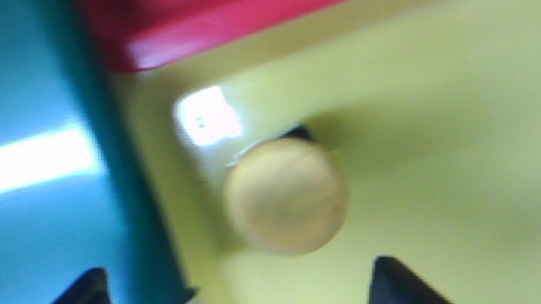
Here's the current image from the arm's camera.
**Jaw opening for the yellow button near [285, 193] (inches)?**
About 1.5 inches, judging by the image.

